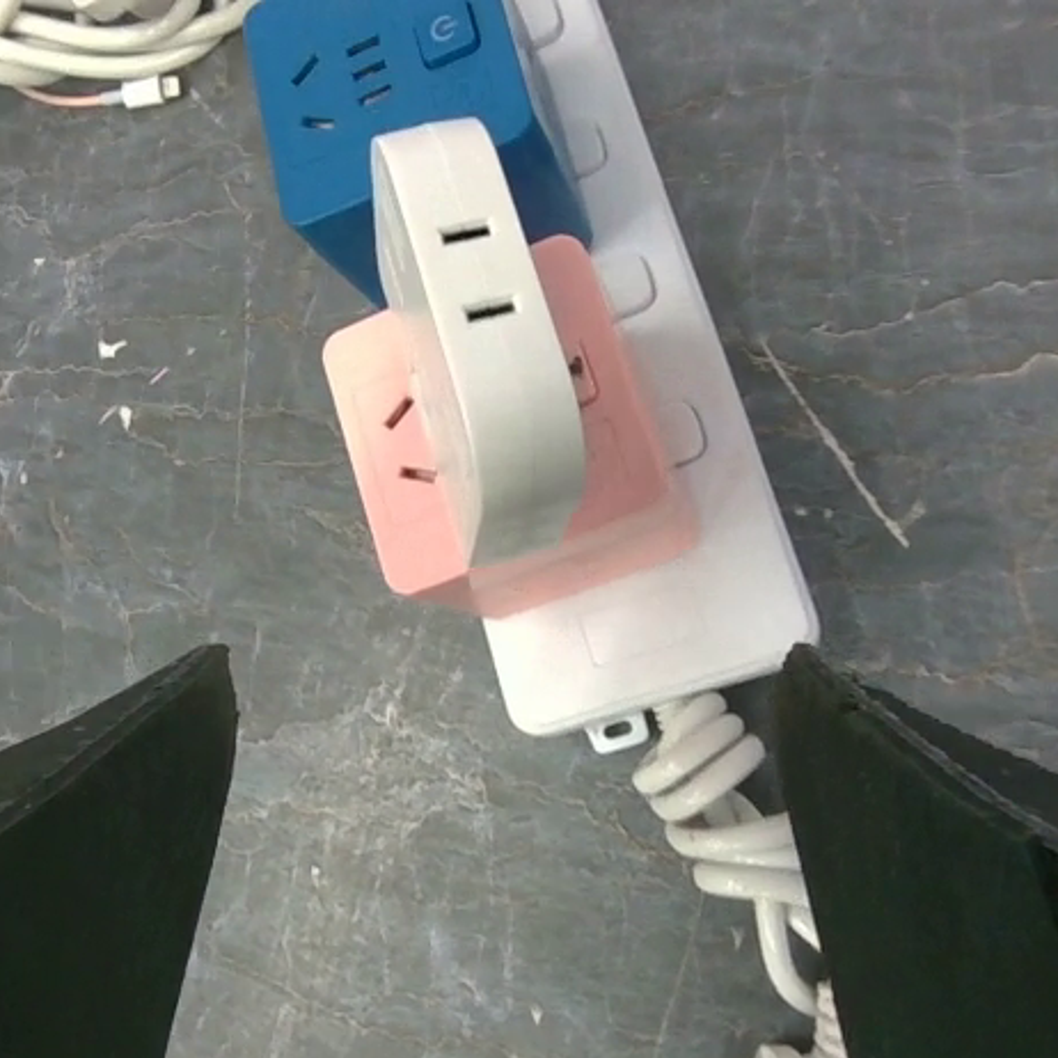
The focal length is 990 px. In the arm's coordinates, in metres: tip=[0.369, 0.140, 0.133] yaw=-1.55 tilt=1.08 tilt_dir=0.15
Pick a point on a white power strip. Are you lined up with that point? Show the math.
White power strip: pixel (697, 624)
Where the gripper would land if lowered vertically: (599, 689)
Gap right in the image: about 0.023 m
Gap up in the image: about 0.015 m
Image right, in the arm's axes = (cos(yaw), sin(yaw)) = (cos(-1.55), sin(-1.55)) = (0.021, -1.000)
Image up, in the arm's axes = (-sin(yaw), cos(yaw)) = (1.000, 0.021)
Move = gap right * image right + gap up * image up = 0.023 * (0.021, -1.000) + 0.015 * (1.000, 0.021) = (0.015, -0.023) m
Goal = tip + move = (0.369, 0.140) + (0.015, -0.023) = (0.384, 0.117) m
Distance to move = sqrt(0.015^2 + (-0.023)^2) = 0.027 m
Lined up (within 0.02 m)? 0.027 >= 0.02, so no
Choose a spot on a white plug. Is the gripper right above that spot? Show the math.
White plug: pixel (493, 390)
Where the gripper would land if lowered vertically: (599, 689)
Gap right in the image: about 0.003 m
Gap up in the image: about 0.036 m
Image right, in the arm's axes = (cos(yaw), sin(yaw)) = (cos(-1.55), sin(-1.55)) = (0.021, -1.000)
Image up, in the arm's axes = (-sin(yaw), cos(yaw)) = (1.000, 0.021)
Move = gap right * image right + gap up * image up = 0.003 * (0.021, -1.000) + 0.036 * (1.000, 0.021) = (0.036, -0.002) m
Goal = tip + move = (0.369, 0.140) + (0.036, -0.002) = (0.405, 0.138) m
Distance to move = sqrt(0.036^2 + (-0.002)^2) = 0.036 m
Lined up (within 0.02 m)? 0.036 >= 0.02, so no
